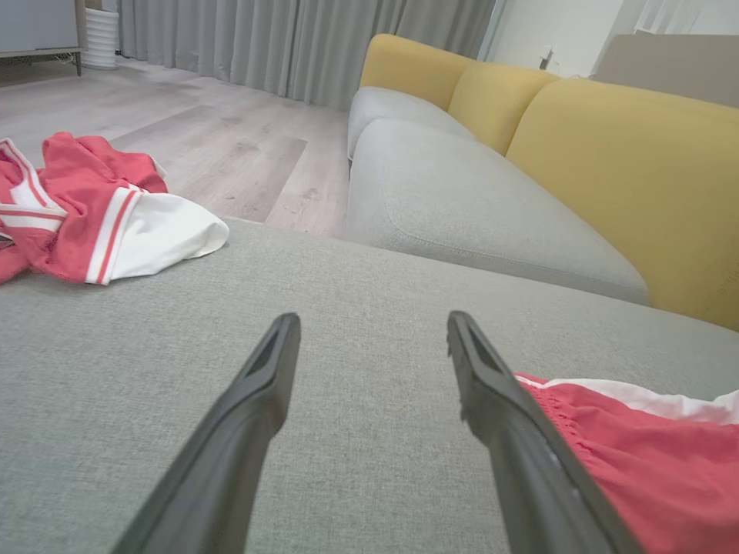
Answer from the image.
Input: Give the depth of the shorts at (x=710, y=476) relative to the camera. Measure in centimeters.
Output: That's 22.3 centimeters.
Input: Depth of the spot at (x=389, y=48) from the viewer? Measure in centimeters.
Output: Roughly 256.0 centimeters.
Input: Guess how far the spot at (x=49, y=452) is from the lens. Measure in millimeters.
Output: That's 176 millimeters.
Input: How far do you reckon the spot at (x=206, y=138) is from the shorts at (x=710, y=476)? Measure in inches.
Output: I'd say 83.4 inches.
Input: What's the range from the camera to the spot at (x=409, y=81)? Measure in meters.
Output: Maybe 2.631 meters.
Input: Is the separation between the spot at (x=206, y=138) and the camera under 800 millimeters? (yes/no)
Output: no
